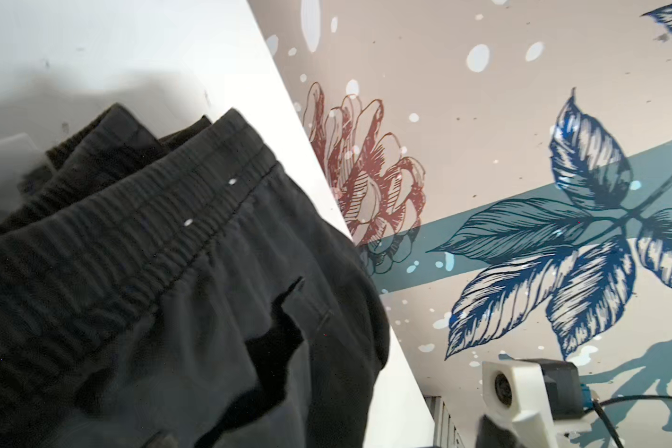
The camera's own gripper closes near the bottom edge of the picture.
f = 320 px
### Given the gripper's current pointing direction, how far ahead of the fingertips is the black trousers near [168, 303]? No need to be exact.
Around 2 inches forward.

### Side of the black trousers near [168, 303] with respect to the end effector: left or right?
left

